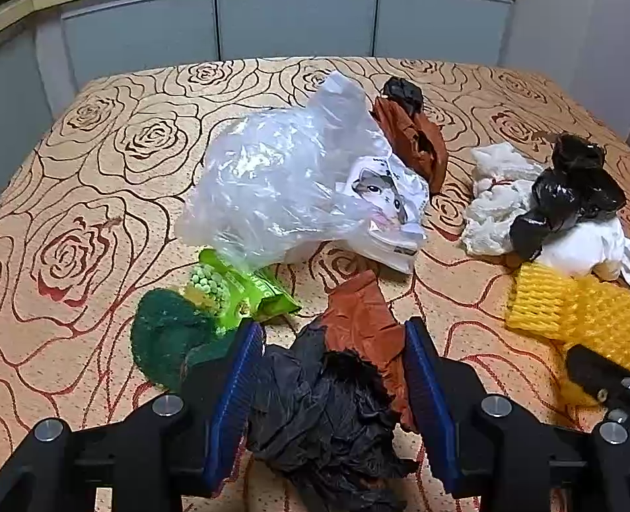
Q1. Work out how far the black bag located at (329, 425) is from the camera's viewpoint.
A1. It's 10.7 cm away.

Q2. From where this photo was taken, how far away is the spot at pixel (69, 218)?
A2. Roughly 25.9 cm from the viewpoint.

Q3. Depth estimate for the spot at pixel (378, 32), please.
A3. Somewhere near 83.8 cm.

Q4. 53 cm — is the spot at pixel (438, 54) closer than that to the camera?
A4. Nope.

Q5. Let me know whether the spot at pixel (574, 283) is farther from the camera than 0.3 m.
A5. Nope.

